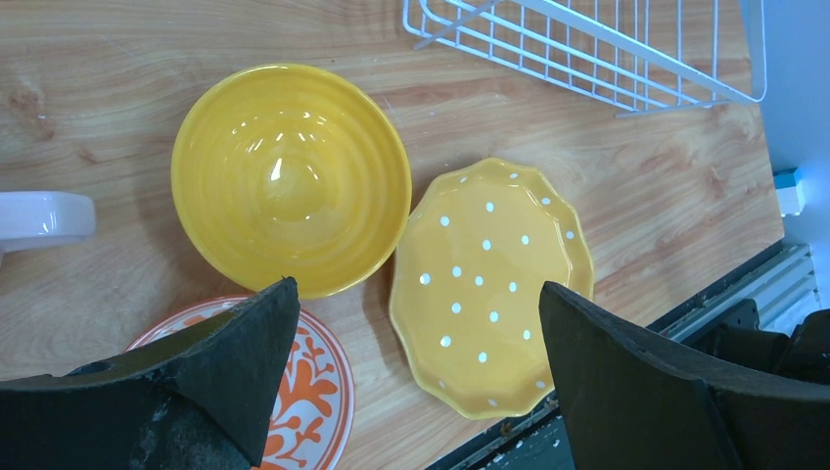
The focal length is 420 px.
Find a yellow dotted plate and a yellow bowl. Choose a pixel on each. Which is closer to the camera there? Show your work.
Yellow dotted plate: pixel (491, 242), depth ~ 33.3 cm
Yellow bowl: pixel (289, 173), depth ~ 24.9 cm
Compare the depths: 24.9 < 33.3
Closer: yellow bowl
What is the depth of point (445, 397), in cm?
29.3
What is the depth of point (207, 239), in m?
0.20
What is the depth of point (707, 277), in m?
0.50
